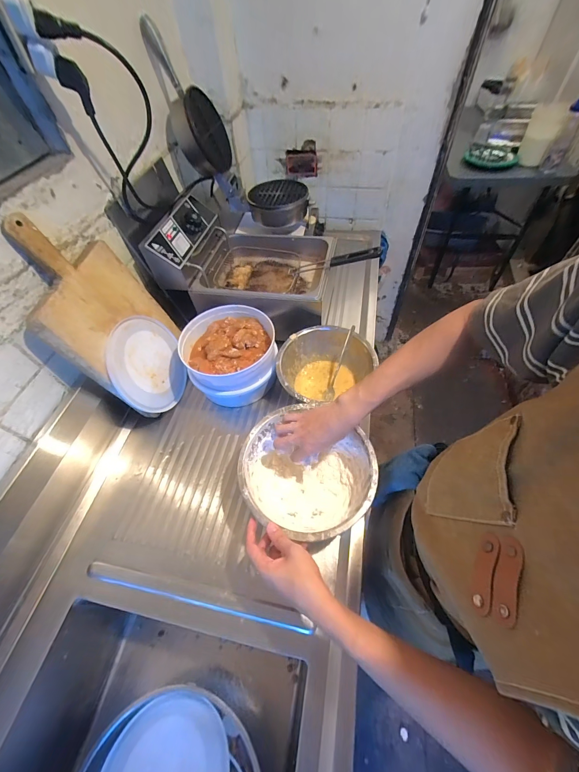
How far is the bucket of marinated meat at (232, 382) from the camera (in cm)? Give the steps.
Edge pixels: (227, 305), (227, 407)
Real size parallel to the image plane ≈ 23.9 cm
Size in the image = 407 − 305 = 102 px
Focal length ≈ 300 px
Distance = focal length × real size / size in the image = 300 × 23.9 / 102 = 70.3 cm
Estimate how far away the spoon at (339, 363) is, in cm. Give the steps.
Edge pixels: (351, 326), (329, 400)
Real size parallel to the image plane ≈ 18.0 cm
Size in the image = √((351 − 329)² + (400 − 326)²) = 77 px
Distance = focal length × real size / size in the image = 300 × 18.0 / 77 = 70.1 cm
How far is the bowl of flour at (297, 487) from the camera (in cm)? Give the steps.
Edge pixels: (237, 473), (378, 473)
Real size parallel to the image plane ≈ 26.0 cm
Size in the image = 378 − 237 = 141 px
Distance = focal length × real size / size in the image = 300 × 26.0 / 141 = 55.3 cm
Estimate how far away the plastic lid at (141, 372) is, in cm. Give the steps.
Edge pixels: (145, 316), (145, 416)
Real size parallel to the image plane ≈ 21.9 cm
Size in the image = 416 − 316 = 100 px
Distance = focal length × real size / size in the image = 300 × 21.9 / 100 = 65.7 cm
